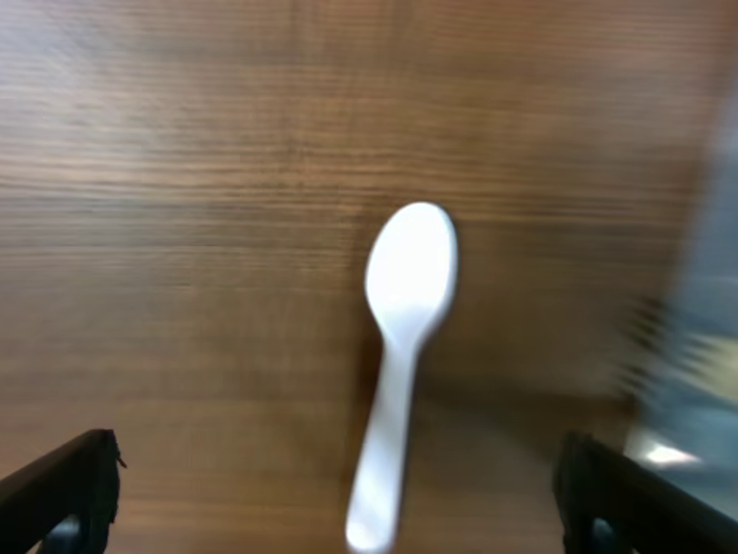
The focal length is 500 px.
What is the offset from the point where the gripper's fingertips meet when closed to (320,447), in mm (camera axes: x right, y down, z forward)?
(-16, 46, 138)

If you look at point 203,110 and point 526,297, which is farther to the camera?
point 526,297

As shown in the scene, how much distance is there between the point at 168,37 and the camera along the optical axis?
19.1 centimetres

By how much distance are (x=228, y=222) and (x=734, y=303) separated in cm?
23.7

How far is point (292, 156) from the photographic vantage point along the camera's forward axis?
20.6cm

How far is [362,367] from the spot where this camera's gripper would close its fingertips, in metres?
0.133

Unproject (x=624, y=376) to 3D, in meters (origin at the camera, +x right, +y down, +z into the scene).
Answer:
(0.122, 0.048, 0.245)

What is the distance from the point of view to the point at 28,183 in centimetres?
19.4

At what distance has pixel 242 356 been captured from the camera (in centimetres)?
22.0

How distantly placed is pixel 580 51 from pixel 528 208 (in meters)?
0.067

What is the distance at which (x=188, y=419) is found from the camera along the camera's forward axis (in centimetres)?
22.3

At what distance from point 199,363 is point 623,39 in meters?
0.228

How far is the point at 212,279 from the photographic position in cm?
21.2

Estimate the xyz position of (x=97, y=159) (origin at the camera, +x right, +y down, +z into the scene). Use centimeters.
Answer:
(-11.1, -4.8, 19.6)

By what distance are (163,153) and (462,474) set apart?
0.659 feet

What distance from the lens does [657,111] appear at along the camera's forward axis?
22.1 centimetres

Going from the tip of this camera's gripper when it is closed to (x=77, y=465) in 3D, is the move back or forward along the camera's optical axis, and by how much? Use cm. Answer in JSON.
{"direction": "back", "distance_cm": 1.7}

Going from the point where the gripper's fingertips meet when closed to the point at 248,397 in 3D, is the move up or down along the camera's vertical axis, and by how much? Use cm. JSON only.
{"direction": "down", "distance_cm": 2.1}

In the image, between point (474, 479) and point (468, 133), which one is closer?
point (468, 133)

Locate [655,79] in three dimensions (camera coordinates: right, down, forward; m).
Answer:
(0.122, -0.084, 0.219)

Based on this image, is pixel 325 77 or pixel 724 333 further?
pixel 724 333

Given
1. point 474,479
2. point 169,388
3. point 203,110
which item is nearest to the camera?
point 203,110

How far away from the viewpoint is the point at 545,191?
0.729ft

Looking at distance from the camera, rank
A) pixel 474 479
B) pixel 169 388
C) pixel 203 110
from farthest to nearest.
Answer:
1. pixel 474 479
2. pixel 169 388
3. pixel 203 110

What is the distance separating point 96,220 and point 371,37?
136 millimetres

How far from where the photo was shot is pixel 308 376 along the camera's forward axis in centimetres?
22.6

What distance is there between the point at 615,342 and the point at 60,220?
0.253m
